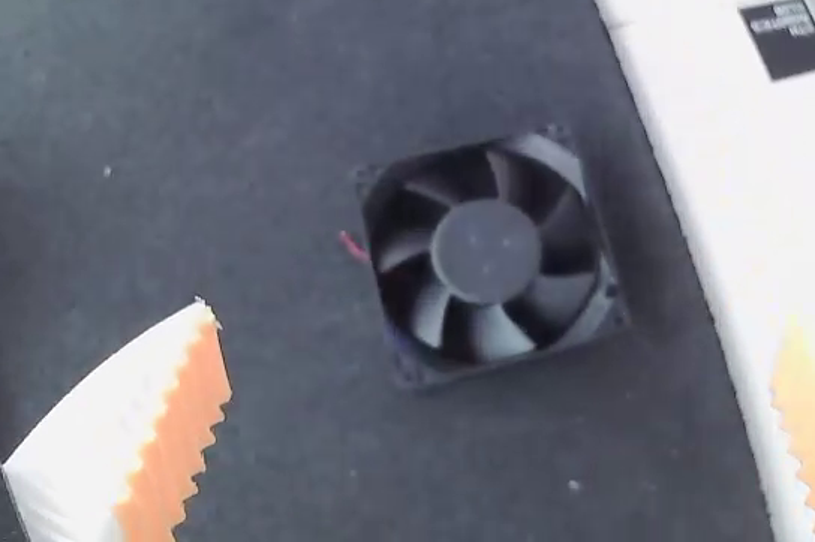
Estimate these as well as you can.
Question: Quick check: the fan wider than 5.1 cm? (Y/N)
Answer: Y

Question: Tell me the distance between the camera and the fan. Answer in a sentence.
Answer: Its depth is about 31.9 cm.

